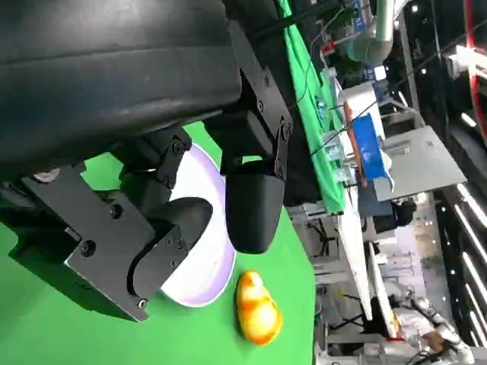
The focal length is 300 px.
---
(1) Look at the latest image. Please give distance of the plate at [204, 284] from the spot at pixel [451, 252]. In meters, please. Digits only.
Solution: 4.45
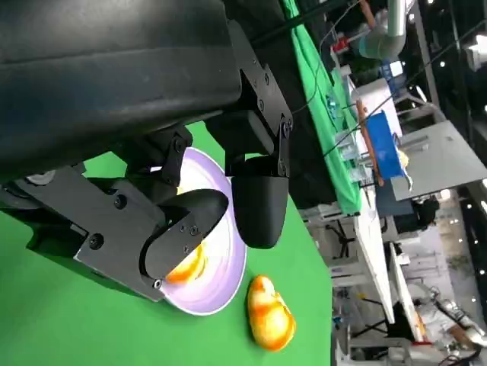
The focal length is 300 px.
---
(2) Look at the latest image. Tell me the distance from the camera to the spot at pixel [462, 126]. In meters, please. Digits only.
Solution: 4.58
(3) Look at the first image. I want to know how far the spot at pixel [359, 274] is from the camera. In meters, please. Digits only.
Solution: 1.43
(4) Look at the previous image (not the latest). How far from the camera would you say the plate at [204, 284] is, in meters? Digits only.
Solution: 0.37
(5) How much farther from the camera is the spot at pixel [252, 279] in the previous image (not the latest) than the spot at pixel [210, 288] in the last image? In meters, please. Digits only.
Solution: 0.08
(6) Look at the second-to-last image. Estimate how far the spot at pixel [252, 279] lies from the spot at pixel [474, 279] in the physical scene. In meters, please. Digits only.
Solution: 4.38
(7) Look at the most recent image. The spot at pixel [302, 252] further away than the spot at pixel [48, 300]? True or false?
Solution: True.
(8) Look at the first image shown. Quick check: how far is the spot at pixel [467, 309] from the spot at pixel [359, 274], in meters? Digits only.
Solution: 3.42
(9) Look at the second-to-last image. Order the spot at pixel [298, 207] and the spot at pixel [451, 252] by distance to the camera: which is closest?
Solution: spot at pixel [298, 207]
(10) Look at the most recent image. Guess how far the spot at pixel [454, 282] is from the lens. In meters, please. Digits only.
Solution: 3.74
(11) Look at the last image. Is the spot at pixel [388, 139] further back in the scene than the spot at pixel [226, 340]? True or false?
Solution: True.
